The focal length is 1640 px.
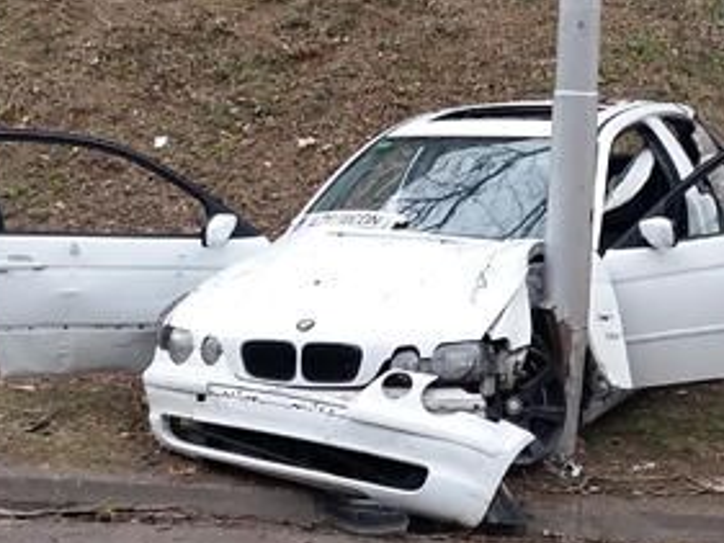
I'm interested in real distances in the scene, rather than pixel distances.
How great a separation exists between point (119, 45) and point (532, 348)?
6.96 meters

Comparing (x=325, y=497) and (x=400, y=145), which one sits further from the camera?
(x=400, y=145)

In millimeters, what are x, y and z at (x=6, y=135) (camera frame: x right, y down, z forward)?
(-1684, -660, 8126)

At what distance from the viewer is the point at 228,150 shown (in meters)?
12.5

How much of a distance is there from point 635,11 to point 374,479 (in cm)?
826

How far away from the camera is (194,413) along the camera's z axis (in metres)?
7.24

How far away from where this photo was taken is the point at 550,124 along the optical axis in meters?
8.47

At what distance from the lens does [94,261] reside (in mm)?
8166

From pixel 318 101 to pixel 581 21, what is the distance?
5.68 meters

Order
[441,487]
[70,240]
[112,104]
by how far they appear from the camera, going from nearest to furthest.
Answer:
[441,487] < [70,240] < [112,104]

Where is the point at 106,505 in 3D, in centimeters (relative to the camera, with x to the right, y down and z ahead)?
(-109, 102, 743)

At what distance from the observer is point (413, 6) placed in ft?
45.7

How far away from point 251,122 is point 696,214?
5113 millimetres

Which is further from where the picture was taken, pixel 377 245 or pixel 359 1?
pixel 359 1

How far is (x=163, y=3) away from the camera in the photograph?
13.8 meters

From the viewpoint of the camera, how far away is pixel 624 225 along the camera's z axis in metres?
8.33

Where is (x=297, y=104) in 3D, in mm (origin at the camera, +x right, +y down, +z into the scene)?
(-494, -1307, 12916)

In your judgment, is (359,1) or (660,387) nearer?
(660,387)

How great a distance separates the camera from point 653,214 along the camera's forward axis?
7647mm

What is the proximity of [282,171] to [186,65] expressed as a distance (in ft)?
5.00

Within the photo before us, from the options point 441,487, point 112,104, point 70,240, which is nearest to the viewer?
point 441,487

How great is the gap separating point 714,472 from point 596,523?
958mm

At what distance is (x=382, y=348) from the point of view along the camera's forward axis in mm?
6807
